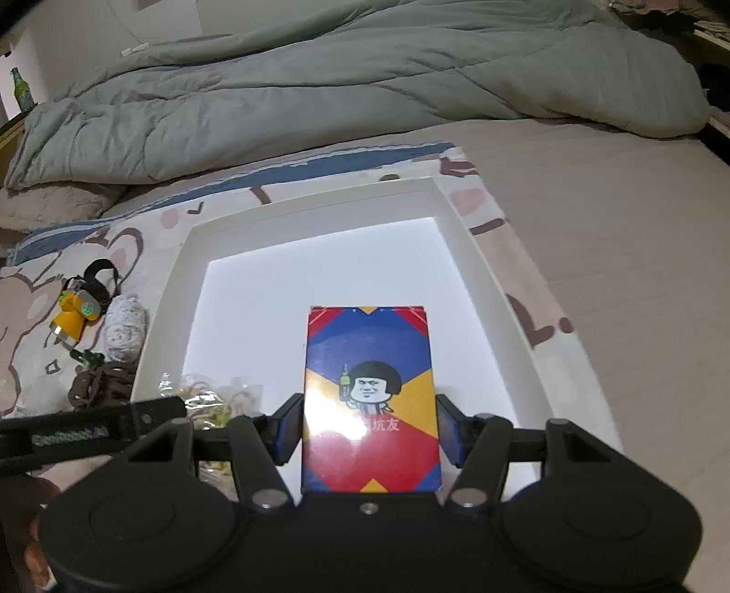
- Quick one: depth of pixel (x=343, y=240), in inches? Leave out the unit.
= 14.0
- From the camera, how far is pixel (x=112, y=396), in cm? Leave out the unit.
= 22.7
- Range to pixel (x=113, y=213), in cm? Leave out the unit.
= 55.1
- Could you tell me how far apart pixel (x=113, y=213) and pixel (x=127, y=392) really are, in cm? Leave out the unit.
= 54.0
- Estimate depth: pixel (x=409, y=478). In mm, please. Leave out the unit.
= 114
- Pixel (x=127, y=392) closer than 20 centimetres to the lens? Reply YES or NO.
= NO
